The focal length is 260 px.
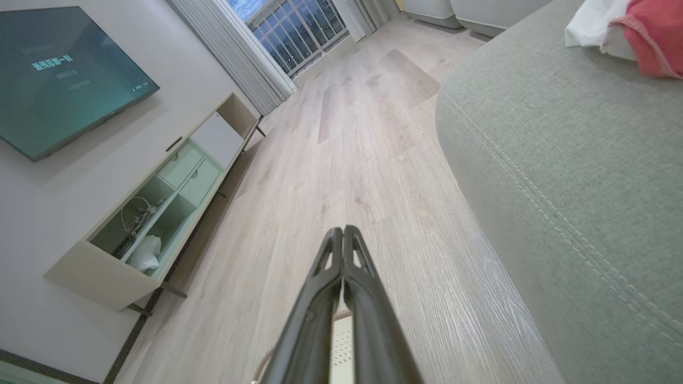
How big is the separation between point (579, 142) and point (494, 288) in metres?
0.394

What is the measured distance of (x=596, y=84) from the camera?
8.15 inches

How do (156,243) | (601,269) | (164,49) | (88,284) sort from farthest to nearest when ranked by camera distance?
(164,49) → (156,243) → (88,284) → (601,269)

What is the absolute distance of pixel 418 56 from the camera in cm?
165.6

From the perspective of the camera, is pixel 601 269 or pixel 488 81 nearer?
pixel 601 269

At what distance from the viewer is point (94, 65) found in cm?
165.0

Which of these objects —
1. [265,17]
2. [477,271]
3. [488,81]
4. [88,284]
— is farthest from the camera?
[265,17]

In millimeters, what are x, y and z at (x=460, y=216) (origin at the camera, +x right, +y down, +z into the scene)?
(296, 60, 659)

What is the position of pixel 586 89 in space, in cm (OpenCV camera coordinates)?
(20.2, -8.5, 21.1)

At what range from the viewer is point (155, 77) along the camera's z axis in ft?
7.310

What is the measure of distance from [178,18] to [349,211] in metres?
3.521

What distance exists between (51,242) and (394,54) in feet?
7.593

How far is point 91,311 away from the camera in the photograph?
3.882ft

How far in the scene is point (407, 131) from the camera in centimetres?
110.6

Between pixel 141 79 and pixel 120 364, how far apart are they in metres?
1.877

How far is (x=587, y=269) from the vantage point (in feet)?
0.517

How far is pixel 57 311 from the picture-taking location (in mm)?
1077

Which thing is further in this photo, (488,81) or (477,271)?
(477,271)

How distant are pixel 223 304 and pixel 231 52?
3.278 metres

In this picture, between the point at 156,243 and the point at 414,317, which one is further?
the point at 156,243

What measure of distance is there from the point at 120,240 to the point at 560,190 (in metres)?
1.670

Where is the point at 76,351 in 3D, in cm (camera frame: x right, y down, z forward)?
(-112.9, 67.9, 107.4)

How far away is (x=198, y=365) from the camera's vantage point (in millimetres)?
875
